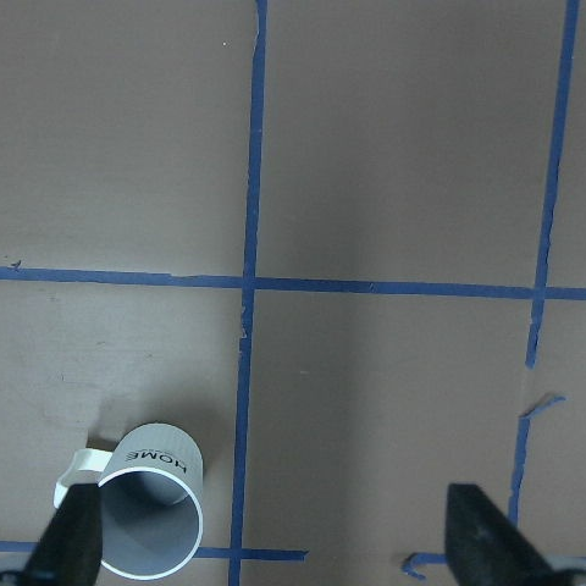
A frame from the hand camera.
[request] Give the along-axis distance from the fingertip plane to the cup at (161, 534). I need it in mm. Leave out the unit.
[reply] 268
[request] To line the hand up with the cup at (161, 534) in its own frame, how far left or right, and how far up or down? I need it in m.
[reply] 0.063 left and 0.159 down
